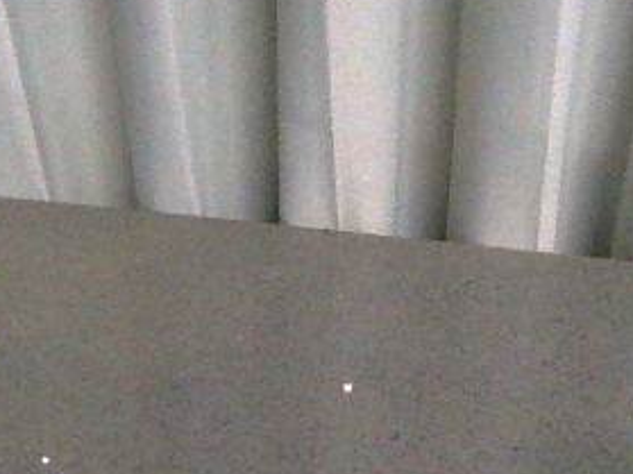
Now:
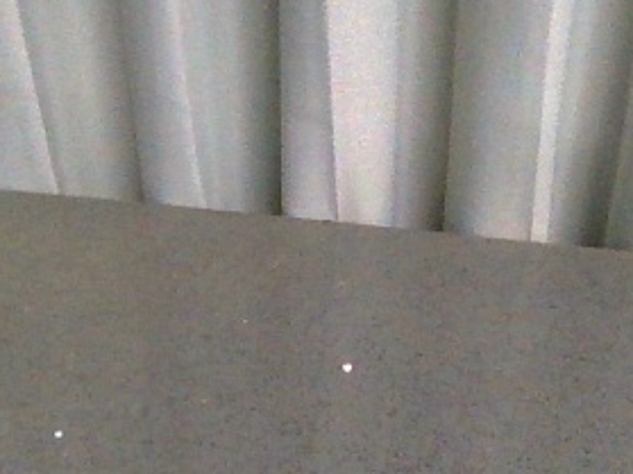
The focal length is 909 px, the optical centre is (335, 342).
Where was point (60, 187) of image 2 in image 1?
[50, 193]
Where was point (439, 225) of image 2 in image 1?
[442, 234]
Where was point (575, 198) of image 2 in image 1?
[582, 207]
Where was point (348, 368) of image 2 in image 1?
[348, 388]
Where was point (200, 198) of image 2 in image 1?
[195, 205]
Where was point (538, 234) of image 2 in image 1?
[545, 244]
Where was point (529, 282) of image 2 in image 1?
[536, 295]
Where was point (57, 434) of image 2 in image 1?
[44, 460]
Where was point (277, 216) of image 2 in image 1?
[275, 225]
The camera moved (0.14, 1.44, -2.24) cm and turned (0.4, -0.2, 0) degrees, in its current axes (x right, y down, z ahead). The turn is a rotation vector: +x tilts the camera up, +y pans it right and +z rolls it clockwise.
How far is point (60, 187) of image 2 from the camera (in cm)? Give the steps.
In image 1: (50, 193)
Lens distortion: small
Corrected for the turn = (50, 193) rotated by (-0.4, 0.2, 0) degrees = (54, 200)
Parallax in y = 200 - 187 = 13 px
Pixels from centre = 200 - 342 = -142 px
Depth = (focal length * move down - pixels from centre * move ahead) / parallax = (909 * 1.44 - (-142) * (-2.24)) / 13 = (1308.96 - 318.08) / 13 = 990.88 / 13 = 76.2 cm
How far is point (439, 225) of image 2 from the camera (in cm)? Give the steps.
In image 1: (442, 234)
Lens distortion: small
Corrected for the turn = (442, 234) rotated by (-0.4, 0.2, 0) degrees = (445, 240)
Parallax in y = 240 - 225 = 15 px
Pixels from centre = 240 - 342 = -102 px
Depth = (focal length * move down - pixels from centre * move ahead) / parallax = (909 * 1.44 - (-102) * (-2.24)) / 15 = (1308.96 - 228.48) / 15 = 1080.48 / 15 = 72.0 cm
